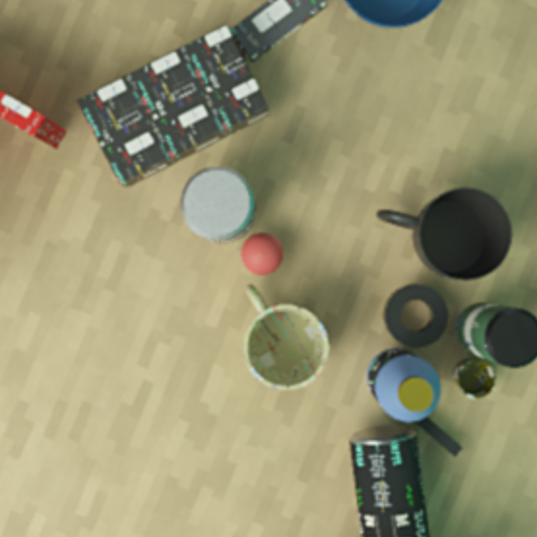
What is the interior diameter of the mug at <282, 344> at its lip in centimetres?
Around 7.3 centimetres.
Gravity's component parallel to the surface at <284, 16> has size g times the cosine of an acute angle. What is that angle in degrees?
Around 90°.
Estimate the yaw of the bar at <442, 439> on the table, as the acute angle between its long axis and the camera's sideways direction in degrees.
Around 41°.
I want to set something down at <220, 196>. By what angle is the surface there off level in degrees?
Around 0°.
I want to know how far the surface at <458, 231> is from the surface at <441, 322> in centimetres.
Around 9.5 centimetres.
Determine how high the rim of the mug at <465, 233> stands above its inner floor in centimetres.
Around 7.8 centimetres.
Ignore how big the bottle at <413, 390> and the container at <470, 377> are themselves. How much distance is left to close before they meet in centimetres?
Around 2.7 centimetres.
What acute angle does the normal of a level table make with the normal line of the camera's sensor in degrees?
Around 0°.
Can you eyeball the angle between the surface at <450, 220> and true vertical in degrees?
Around 90°.
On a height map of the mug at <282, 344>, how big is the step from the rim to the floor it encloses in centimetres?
Around 6.5 centimetres.
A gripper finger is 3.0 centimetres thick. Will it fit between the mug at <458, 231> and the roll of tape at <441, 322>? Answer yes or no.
No.
